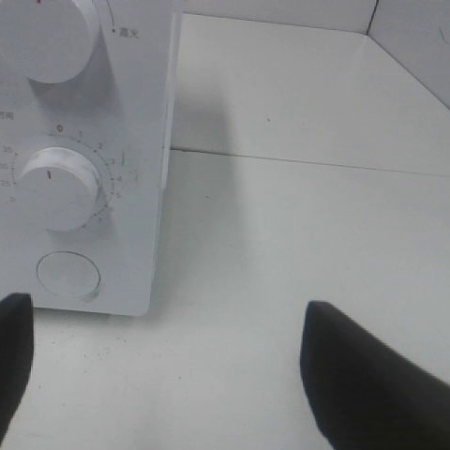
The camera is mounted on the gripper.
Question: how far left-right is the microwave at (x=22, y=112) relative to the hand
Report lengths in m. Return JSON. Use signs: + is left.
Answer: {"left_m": 0.065}

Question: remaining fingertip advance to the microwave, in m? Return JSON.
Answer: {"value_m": 0.109}

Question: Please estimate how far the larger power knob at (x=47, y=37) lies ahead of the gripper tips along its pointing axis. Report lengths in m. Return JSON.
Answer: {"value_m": 0.086}

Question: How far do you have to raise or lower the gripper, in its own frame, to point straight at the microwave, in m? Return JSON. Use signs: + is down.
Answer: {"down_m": -0.037}

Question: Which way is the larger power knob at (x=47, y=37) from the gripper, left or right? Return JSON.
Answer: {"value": "left"}

